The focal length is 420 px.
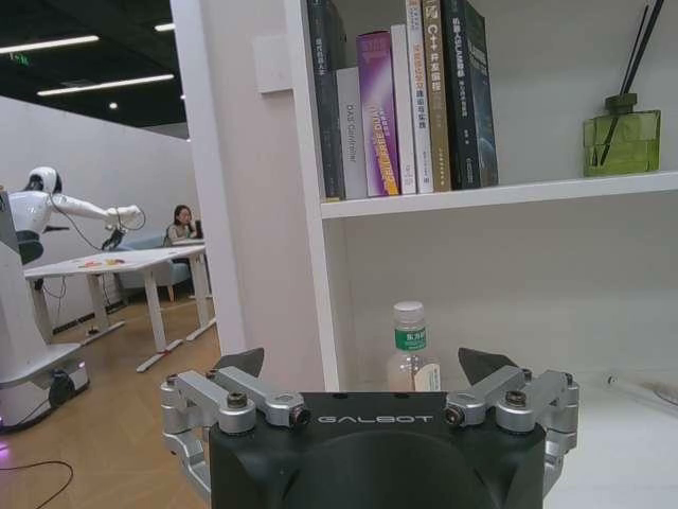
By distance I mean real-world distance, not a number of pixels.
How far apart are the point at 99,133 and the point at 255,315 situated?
15.143ft

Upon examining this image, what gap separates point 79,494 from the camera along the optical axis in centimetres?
168.9

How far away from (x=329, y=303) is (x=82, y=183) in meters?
4.520

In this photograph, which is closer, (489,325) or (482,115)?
(482,115)

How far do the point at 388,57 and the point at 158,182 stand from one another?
5339mm

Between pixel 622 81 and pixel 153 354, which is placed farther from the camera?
pixel 153 354

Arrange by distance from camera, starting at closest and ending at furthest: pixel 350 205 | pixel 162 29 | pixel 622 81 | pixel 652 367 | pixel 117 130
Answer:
1. pixel 350 205
2. pixel 622 81
3. pixel 652 367
4. pixel 117 130
5. pixel 162 29

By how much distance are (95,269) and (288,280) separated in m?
2.665

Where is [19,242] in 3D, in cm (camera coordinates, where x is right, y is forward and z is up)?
(-184.1, 237.9, 10.9)

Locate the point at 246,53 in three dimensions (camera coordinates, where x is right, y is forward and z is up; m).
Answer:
(-0.160, 0.705, 0.352)

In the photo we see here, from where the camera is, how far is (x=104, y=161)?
14.635 feet

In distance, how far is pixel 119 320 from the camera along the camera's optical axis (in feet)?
13.946

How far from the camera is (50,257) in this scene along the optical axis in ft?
12.188

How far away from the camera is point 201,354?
3090 mm

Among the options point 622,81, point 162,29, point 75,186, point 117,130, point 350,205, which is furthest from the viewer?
point 162,29

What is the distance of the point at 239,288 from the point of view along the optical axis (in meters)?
0.778

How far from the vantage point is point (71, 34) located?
5176mm

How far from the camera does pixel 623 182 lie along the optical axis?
1.486 ft

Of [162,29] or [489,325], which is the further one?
[162,29]

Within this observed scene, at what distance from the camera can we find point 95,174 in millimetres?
4330

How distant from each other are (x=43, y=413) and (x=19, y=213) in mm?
1156

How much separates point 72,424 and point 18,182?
7.778 feet

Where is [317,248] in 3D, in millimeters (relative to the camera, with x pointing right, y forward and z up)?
(-28, 497, 15)
